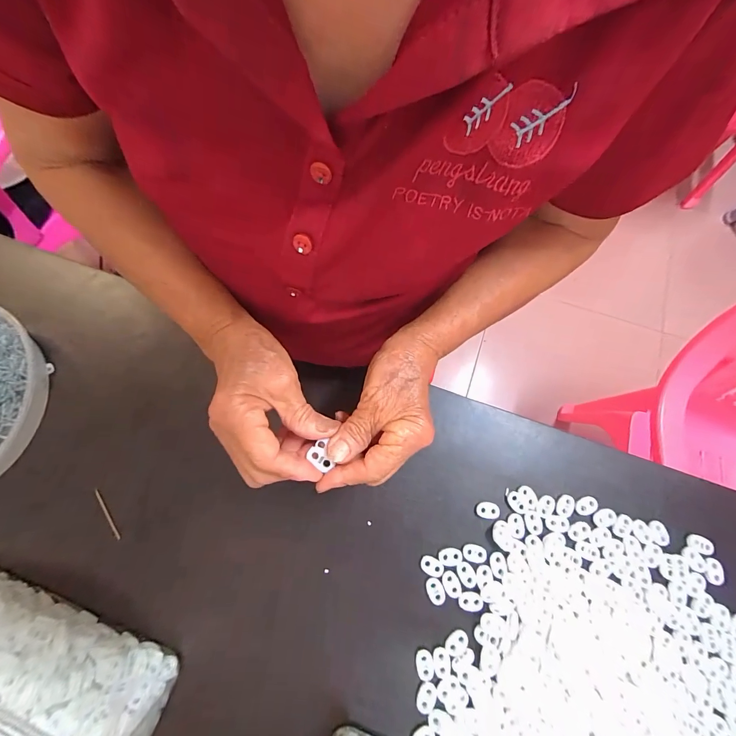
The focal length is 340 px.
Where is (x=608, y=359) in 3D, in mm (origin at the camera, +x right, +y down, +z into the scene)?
(951, -34, 1329)

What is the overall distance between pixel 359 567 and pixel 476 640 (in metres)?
0.12

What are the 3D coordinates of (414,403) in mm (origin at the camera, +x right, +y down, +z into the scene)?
(33, 25, 236)

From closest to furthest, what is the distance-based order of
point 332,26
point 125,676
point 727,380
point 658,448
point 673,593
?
point 332,26
point 125,676
point 673,593
point 658,448
point 727,380

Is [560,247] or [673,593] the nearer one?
[560,247]

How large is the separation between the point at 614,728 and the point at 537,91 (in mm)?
457

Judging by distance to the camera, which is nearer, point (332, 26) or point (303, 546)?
point (332, 26)

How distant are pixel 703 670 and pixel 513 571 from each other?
0.18 m

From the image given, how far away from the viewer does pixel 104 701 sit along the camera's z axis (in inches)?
10.96

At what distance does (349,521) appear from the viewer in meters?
0.34

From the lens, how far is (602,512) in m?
0.34

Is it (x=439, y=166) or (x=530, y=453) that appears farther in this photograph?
(x=530, y=453)

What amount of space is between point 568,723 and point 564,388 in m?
1.33

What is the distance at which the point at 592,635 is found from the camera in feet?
0.99

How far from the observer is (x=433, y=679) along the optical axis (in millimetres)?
303

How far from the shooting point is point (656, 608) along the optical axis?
313mm

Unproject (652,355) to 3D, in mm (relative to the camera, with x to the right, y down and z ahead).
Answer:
(1019, -46, 1203)

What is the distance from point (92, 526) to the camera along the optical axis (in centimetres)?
34.3

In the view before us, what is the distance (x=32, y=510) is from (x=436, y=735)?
0.44 metres

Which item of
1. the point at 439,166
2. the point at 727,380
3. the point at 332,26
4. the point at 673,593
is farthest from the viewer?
the point at 727,380

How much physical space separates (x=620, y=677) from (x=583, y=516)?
0.425 ft

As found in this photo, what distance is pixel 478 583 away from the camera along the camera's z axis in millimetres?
322

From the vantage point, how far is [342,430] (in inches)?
9.73
